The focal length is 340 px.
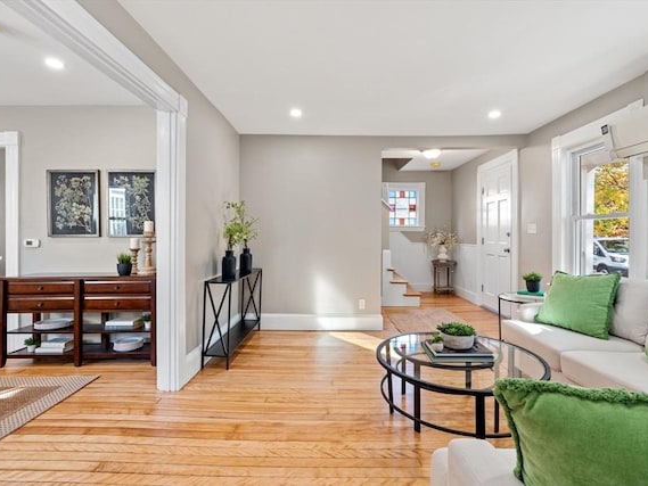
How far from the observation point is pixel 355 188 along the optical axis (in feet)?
13.3

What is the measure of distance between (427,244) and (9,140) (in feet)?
19.9

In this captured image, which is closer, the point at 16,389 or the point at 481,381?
the point at 481,381

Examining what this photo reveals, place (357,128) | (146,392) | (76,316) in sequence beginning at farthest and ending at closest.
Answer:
(357,128) > (76,316) > (146,392)

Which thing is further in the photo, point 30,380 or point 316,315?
point 316,315

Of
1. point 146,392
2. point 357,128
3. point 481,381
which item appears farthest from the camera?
point 357,128

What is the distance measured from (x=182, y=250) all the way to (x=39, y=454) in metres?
1.36

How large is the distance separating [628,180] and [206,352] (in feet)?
12.7

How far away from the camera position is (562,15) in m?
1.84

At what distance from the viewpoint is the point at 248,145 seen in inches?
161

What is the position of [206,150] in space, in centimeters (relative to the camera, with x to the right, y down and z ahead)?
(-105, -83, 307)

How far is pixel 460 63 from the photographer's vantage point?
2365 mm

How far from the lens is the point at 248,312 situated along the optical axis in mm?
4154

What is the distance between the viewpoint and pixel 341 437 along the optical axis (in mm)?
1921

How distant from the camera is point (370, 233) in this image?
4077 millimetres

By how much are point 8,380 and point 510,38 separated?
14.4ft

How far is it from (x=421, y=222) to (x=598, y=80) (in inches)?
162

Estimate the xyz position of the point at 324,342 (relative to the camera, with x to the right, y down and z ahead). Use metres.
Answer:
(0.01, 1.07, 3.63)

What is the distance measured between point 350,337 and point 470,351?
2037 mm

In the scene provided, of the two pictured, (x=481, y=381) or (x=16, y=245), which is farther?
(x=16, y=245)

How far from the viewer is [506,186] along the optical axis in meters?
4.51

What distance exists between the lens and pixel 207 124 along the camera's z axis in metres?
3.10

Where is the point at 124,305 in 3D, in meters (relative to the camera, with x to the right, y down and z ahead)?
(-1.72, 0.54, 2.97)
